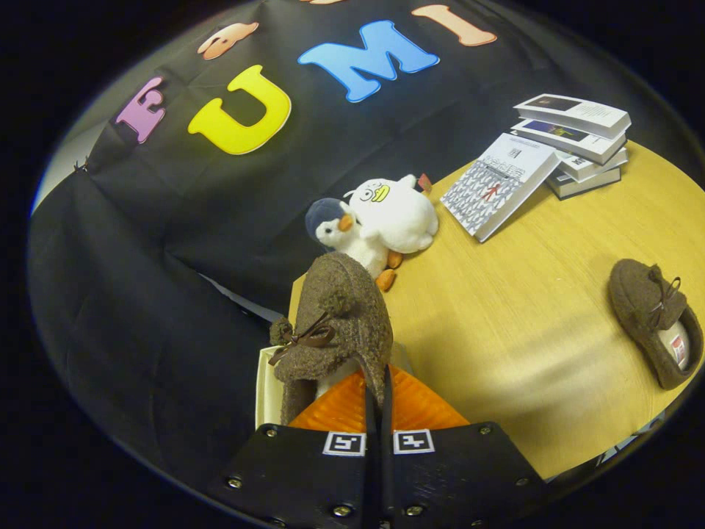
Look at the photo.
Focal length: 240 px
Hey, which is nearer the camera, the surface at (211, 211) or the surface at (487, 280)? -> surface at (487, 280)
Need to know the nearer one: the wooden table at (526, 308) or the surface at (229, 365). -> wooden table at (526, 308)
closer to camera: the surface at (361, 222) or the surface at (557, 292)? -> surface at (557, 292)
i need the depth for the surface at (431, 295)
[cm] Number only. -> 40.8
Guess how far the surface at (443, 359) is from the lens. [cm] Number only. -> 32.5
